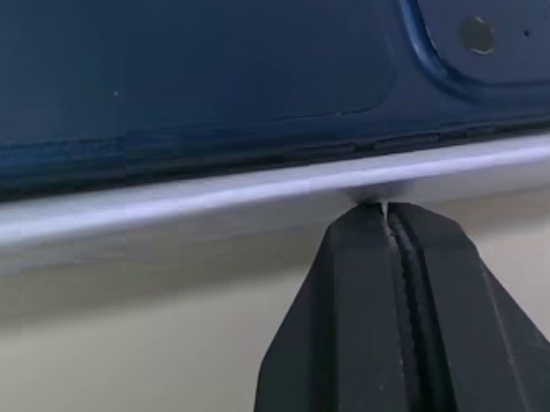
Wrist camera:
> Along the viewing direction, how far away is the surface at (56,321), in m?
Approximately 0.097 m
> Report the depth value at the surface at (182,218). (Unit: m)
Approximately 0.086 m
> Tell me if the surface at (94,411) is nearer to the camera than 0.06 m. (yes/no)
No
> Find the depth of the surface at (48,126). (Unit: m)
Approximately 0.078 m
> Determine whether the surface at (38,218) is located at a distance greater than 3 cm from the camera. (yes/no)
Yes
